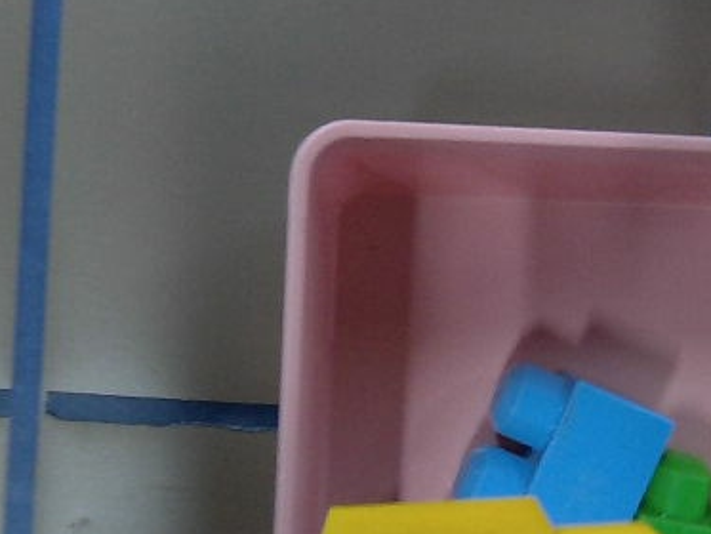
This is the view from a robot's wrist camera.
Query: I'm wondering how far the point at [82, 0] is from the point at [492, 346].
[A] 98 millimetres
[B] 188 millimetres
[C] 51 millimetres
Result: [B]
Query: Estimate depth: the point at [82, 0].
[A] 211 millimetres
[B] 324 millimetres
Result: [B]
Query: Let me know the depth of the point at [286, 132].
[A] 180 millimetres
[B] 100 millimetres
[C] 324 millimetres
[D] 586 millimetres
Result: [C]
